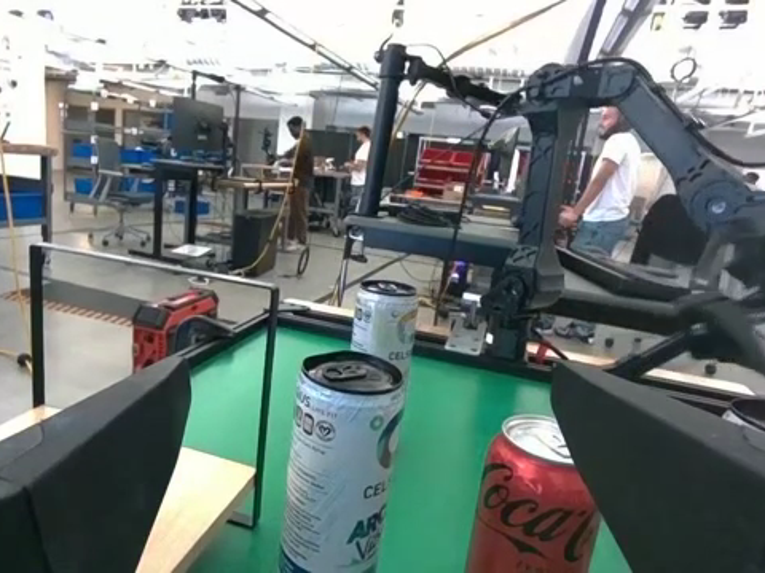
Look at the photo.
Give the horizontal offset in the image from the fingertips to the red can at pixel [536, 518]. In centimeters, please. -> Close to 9.7 cm to the right.
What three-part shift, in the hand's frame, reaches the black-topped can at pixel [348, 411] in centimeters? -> Move 0.0 cm to the left, 8.2 cm down and 11.6 cm forward.
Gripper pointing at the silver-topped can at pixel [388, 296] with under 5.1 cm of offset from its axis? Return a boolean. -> False
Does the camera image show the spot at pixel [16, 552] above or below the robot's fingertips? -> In the camera image, the spot at pixel [16, 552] is below the robot's fingertips.
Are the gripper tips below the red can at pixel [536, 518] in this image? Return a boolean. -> False.
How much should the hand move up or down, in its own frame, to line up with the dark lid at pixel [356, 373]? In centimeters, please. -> The up/down move of the end effector in its own frame that lines it up with the dark lid at pixel [356, 373] is 7.5 cm down.
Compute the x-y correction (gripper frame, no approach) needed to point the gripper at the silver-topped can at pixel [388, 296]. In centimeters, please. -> Aligning the claw with the silver-topped can at pixel [388, 296] in gripper coordinates takes 4.2 cm to the right and 10.2 cm down.
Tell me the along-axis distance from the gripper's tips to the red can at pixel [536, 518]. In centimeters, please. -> The red can at pixel [536, 518] is 11.2 cm ahead.
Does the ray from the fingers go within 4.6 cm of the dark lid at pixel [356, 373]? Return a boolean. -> False
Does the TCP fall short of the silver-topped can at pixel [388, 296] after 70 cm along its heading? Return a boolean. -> False
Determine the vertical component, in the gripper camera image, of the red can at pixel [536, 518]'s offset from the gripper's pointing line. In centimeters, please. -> You need 14.4 cm down.
